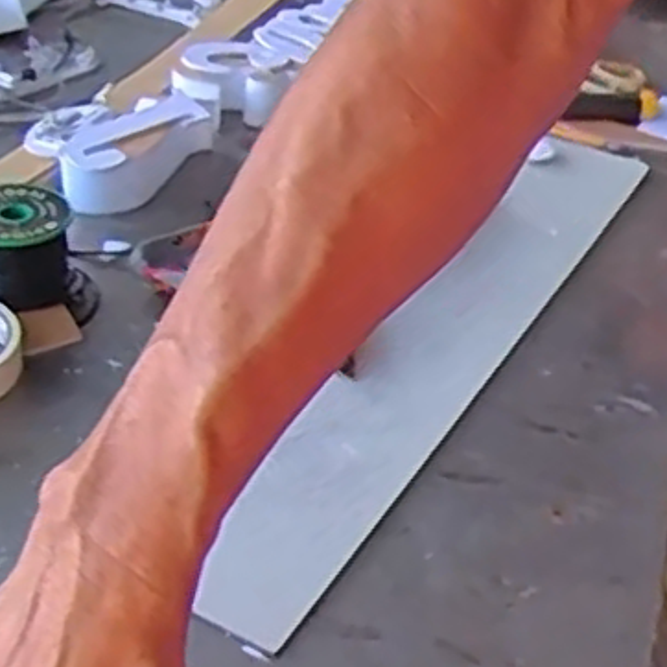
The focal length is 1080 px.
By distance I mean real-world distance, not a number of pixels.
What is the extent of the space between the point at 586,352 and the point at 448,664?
28.1 cm

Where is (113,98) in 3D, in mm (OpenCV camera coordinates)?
(-184, -196, 908)

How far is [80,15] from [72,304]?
53.0cm

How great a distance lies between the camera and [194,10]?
3.720 ft

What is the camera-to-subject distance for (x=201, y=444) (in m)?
0.309

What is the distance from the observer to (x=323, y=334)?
33.5cm

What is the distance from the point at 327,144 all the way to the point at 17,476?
0.321 meters

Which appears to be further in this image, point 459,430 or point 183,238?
point 183,238

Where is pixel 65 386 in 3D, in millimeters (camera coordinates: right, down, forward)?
(-158, 31, 634)

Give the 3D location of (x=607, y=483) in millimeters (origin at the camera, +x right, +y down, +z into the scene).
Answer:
(154, 84, 610)

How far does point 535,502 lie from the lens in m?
0.590

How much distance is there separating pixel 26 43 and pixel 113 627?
2.708ft

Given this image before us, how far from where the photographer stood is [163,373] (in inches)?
12.70

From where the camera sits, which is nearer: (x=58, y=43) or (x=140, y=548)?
(x=140, y=548)

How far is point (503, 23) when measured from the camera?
333 millimetres

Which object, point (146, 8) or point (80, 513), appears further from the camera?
point (146, 8)

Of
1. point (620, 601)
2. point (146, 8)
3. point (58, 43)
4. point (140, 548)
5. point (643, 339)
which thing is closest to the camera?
point (140, 548)

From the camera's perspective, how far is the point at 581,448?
0.634 metres

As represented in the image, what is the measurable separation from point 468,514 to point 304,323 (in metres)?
0.282

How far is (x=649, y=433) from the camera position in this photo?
64.7 cm

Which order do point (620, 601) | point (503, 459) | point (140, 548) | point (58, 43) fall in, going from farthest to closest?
point (58, 43)
point (503, 459)
point (620, 601)
point (140, 548)

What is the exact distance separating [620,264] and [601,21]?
1.566ft

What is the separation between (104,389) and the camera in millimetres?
635
